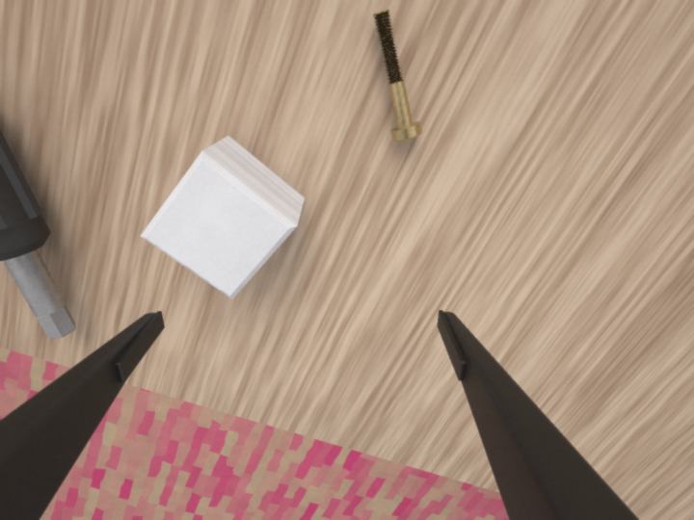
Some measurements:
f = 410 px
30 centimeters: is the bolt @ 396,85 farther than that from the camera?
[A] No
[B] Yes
[A]
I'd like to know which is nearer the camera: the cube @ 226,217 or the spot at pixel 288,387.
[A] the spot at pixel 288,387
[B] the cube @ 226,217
[B]
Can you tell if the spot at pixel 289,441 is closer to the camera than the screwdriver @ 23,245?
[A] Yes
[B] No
[B]
